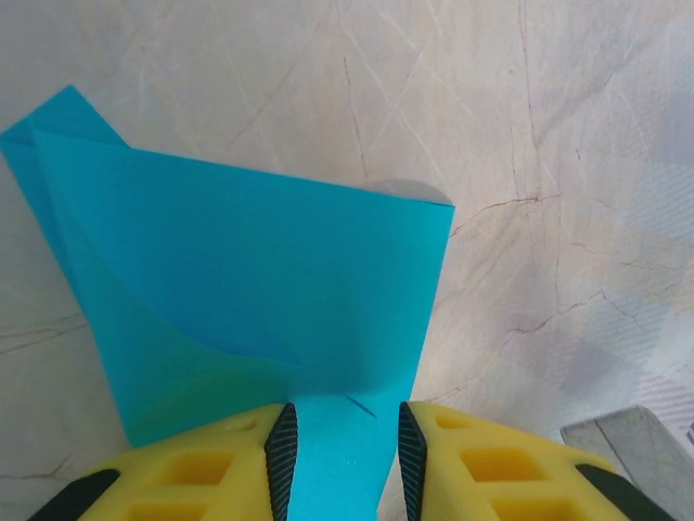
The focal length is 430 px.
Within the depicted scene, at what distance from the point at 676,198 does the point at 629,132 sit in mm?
80

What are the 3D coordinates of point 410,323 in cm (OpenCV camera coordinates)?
(1.8, 1.6, 10.7)

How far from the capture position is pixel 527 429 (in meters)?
0.181

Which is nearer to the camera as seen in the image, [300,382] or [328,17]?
[328,17]

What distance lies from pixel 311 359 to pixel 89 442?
0.042 meters

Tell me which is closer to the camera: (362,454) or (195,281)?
(195,281)

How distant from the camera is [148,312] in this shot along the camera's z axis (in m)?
0.068

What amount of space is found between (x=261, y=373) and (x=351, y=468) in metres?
0.047

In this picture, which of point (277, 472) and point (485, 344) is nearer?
point (277, 472)

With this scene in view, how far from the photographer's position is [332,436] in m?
0.104

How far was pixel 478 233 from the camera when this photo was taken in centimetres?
11.4

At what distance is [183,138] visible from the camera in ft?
0.205

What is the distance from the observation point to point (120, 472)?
62 millimetres

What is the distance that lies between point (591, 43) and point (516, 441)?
11.1 centimetres

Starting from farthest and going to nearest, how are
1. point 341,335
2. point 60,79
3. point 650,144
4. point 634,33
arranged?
point 650,144 → point 634,33 → point 341,335 → point 60,79

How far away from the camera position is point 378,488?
12.4 cm

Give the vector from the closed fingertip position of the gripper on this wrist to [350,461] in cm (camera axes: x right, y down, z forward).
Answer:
(0.2, 1.7, 1.9)

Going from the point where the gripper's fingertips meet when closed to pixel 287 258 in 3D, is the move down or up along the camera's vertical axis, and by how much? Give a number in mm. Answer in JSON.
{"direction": "up", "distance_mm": 36}

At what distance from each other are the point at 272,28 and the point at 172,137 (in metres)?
0.023

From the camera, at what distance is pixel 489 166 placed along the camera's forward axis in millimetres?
108

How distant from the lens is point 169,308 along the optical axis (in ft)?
0.228

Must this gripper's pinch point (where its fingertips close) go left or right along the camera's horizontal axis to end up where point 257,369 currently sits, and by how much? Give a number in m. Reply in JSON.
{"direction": "left", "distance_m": 0.017}

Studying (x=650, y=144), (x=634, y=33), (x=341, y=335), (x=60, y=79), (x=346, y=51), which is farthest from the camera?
(x=650, y=144)

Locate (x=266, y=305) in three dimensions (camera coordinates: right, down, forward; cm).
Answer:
(-1.4, 0.8, 8.0)

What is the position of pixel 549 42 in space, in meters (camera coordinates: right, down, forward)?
(0.053, -0.055, 0.107)

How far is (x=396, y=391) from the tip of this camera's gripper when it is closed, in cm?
2.5

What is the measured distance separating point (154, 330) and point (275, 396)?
3.1 cm
